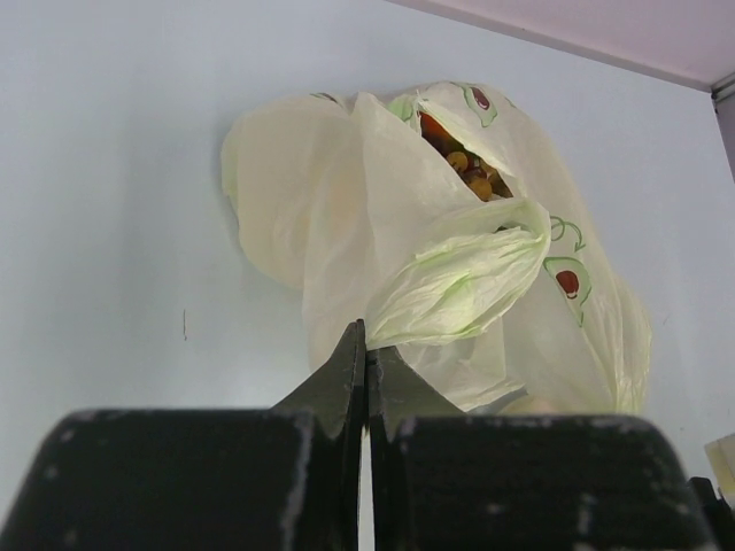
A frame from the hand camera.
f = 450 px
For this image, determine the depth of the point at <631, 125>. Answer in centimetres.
67.2

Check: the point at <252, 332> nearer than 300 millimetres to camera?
no

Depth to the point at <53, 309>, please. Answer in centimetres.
33.4

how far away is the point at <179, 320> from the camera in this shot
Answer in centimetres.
36.6

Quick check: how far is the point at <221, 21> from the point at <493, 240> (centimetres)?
42.9

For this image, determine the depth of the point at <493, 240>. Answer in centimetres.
14.2

